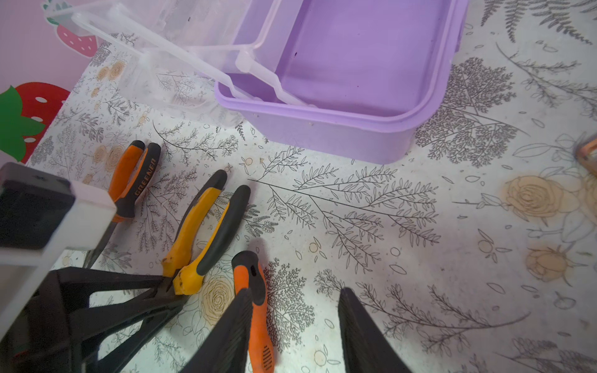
From the camera's point of view, which is nearer: point 164,283 or point 170,123?
A: point 164,283
B: point 170,123
A

From the camera's point of view, which is nearer: point 487,283 or point 364,69?
A: point 364,69
B: point 487,283
B

From the camera's point of view, which is nearer: point 439,301 or point 476,116?
A: point 439,301
B: point 476,116
A

Along the viewing direction, how far away is point 202,289?
A: 200mm
B: 847mm
C: 523mm
D: 323mm
A

How far does point 202,289 sit from point 476,116?
A: 185mm
B: 403mm
C: 595mm
D: 273mm
D

So how far is point 170,123 from point 439,301?
A: 159mm
B: 338mm
B

